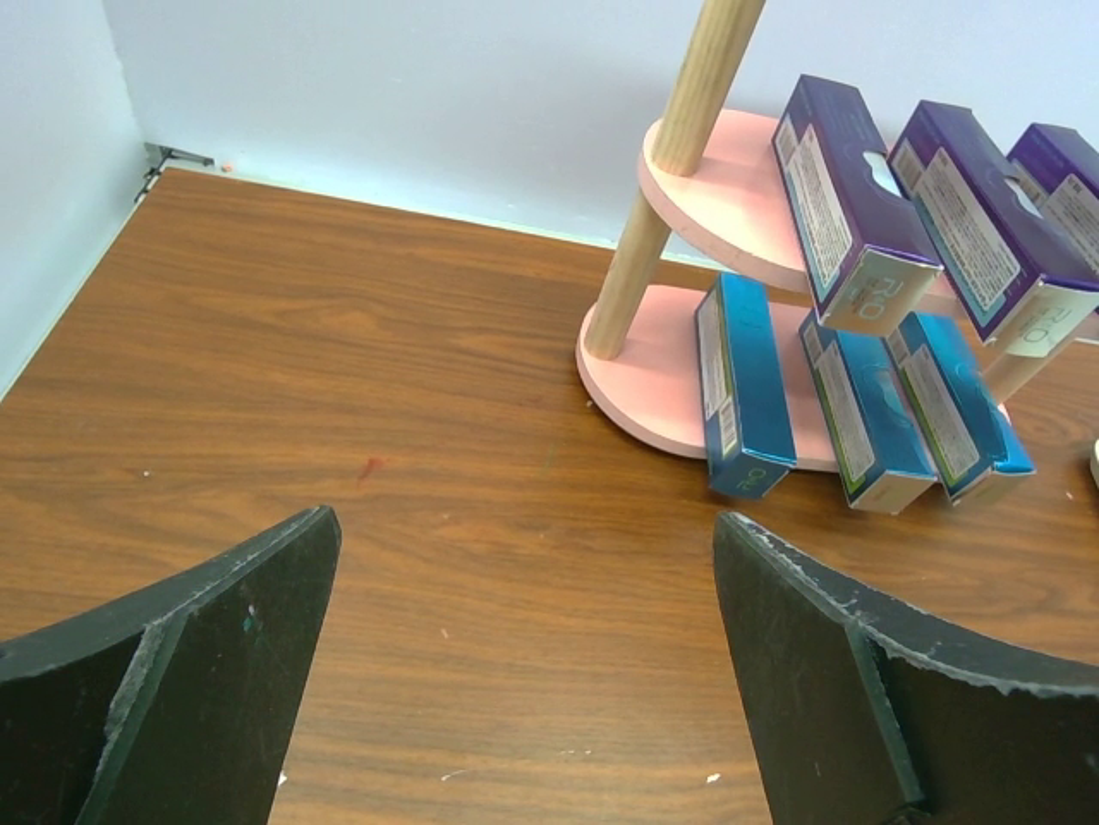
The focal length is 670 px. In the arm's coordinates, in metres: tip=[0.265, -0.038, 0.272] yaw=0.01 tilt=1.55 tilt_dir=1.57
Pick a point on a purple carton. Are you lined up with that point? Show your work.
Purple carton: at (1024, 284)
Going straight down, the gripper lands at: (438, 787)
Gap right in the image ≈ 0.255 m
Gap up in the image ≈ 0.186 m
Image right, in the arm's axes = (cos(yaw), sin(yaw)) = (cos(0.01), sin(0.01)) = (1.000, 0.010)
Image up, in the arm's axes = (-sin(yaw), cos(yaw)) = (-0.010, 1.000)
Move = gap right × image right + gap up × image up = 0.255 × (1.000, 0.010) + 0.186 × (-0.010, 1.000) = (0.253, 0.189) m
New position = tip + move = (0.265, -0.038) + (0.253, 0.189) = (0.518, 0.151) m
Distance to move = √(0.253² + 0.189²) = 0.316 m
Lined up (within 0.02 m)? 0.316 ≥ 0.02, so no
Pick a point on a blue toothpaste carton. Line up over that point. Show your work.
Blue toothpaste carton: at (746, 420)
Going straight down, the gripper lands at: (438, 787)
Gap right in the image ≈ 0.177 m
Gap up in the image ≈ 0.211 m
Image right, in the arm's axes = (cos(yaw), sin(yaw)) = (cos(0.01), sin(0.01)) = (1.000, 0.010)
Image up, in the arm's axes = (-sin(yaw), cos(yaw)) = (-0.010, 1.000)
Move = gap right × image right + gap up × image up = 0.177 × (1.000, 0.010) + 0.211 × (-0.010, 1.000) = (0.175, 0.213) m
New position = tip + move = (0.265, -0.038) + (0.175, 0.213) = (0.440, 0.175) m
Distance to move = √(0.175² + 0.213²) = 0.276 m
Lined up to begin with (within 0.02 m)? 0.276 ≥ 0.02, so no
